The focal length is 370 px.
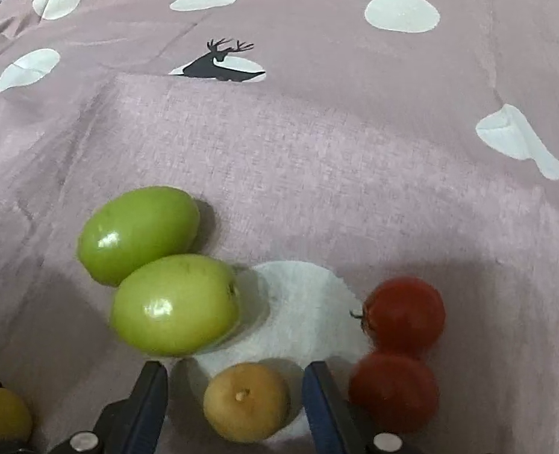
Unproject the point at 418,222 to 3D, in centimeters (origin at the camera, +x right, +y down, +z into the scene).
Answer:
(5.7, -0.3, 14.4)

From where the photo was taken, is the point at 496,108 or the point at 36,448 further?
the point at 496,108

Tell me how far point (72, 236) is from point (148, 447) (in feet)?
0.36

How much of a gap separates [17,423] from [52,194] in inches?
4.24

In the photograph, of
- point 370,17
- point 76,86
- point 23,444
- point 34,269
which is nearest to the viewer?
point 23,444

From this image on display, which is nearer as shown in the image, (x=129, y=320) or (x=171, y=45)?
(x=129, y=320)

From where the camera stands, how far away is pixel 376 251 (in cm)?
14.5

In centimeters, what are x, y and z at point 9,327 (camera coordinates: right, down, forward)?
(-12.0, 4.2, 12.8)

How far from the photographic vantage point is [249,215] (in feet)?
0.52

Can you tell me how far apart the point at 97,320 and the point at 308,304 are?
8.6 cm

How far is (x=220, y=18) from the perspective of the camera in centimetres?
30.2

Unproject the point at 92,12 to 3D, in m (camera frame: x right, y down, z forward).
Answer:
(-0.205, -0.260, 0.339)

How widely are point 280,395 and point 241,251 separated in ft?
0.22

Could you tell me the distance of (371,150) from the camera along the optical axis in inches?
6.05

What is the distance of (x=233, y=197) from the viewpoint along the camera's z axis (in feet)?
0.53

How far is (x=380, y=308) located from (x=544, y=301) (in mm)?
72

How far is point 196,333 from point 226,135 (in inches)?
3.81

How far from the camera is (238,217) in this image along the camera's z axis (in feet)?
0.52

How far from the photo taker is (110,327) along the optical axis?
0.13 metres

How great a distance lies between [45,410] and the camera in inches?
4.34

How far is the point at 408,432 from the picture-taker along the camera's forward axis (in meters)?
0.10

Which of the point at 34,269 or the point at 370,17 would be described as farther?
the point at 370,17

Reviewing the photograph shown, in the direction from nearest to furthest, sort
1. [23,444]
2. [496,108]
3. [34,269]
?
1. [23,444]
2. [34,269]
3. [496,108]
